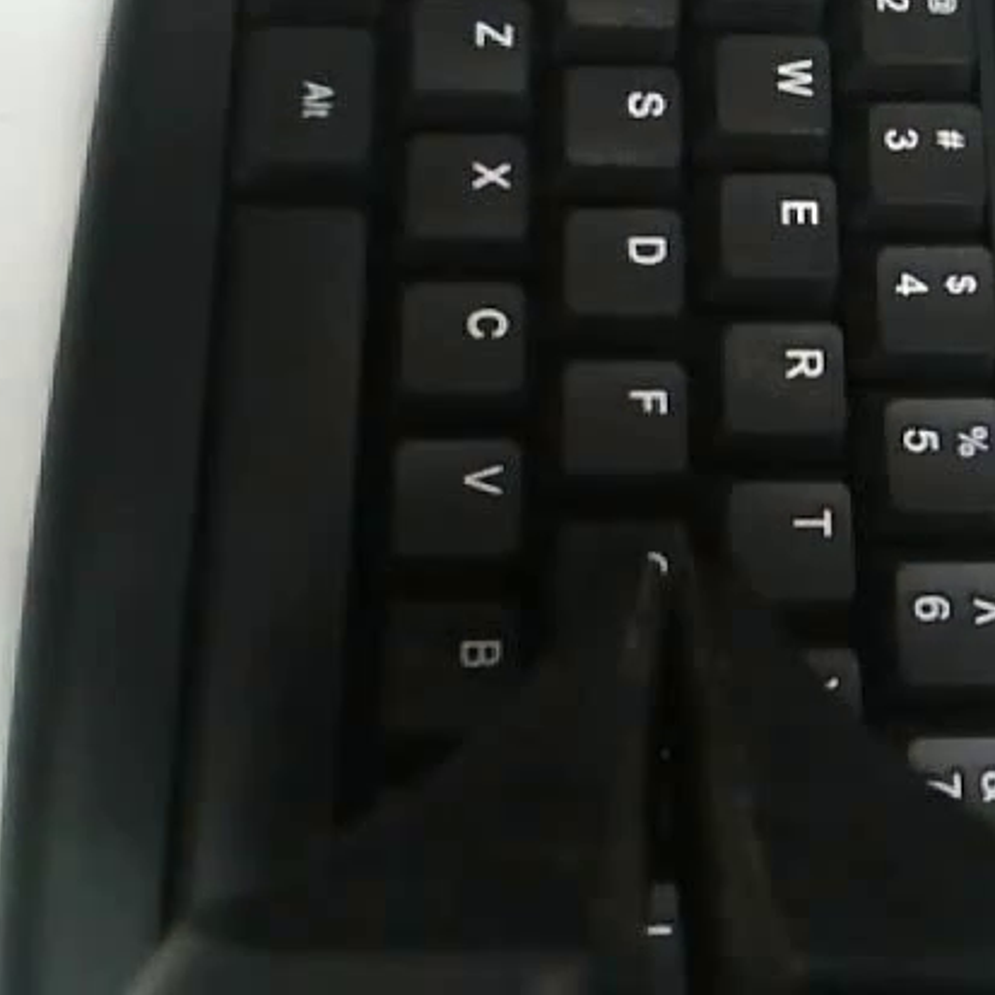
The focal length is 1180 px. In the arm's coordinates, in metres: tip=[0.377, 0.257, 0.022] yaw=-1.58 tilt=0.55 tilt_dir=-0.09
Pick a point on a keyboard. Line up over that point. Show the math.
Keyboard: at (567, 201)
Where the gripper would land: (661, 693)
Offset right in the image ≈ -0.012 m
Offset up in the image ≈ 0.057 m
Image right, in the arm's axes = (cos(yaw), sin(yaw)) = (cos(-1.58), sin(-1.58)) = (-0.009, -1.000)
Image up, in the arm's axes = (-sin(yaw), cos(yaw)) = (1.000, -0.009)
Move = offset right * image right + offset up * image up = -0.012 * (-0.009, -1.000) + 0.057 * (1.000, -0.009) = (0.057, 0.011) m
New position = tip + move = (0.377, 0.257) + (0.057, 0.011) = (0.434, 0.268) m
Distance to move = sqrt(0.057^2 + 0.011^2) = 0.058 m
Lined up to begin with (within 0.02 m)? 0.058 >= 0.02, so no
